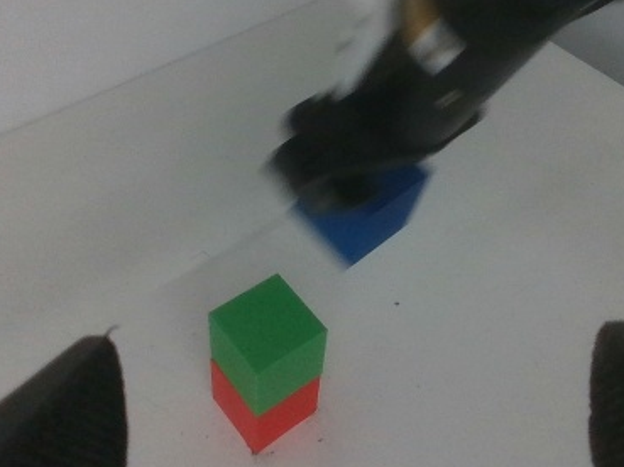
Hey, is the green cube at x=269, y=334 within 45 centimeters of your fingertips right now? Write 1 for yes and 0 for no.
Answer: 1
